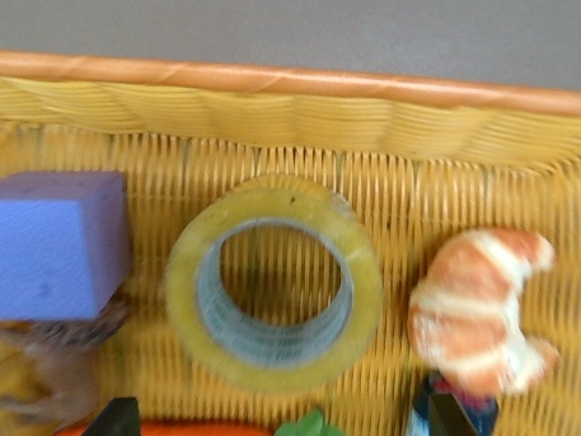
depth from camera for the croissant toy
[millimetres]
The croissant toy sits about 248 mm away.
What's the camera depth reading for the cube, in millimetres?
Somewhere near 233 mm.
Point to the tray.
(x=290, y=107)
How far does the tape at (x=275, y=285) lie from the point of view of this shot, in millimetres?
Roughly 302 mm.
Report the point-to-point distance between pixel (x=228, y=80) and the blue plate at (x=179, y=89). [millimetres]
I can't tell, because I don't see any blue plate.
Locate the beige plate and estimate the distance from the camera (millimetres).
I can't find the beige plate in this picture.
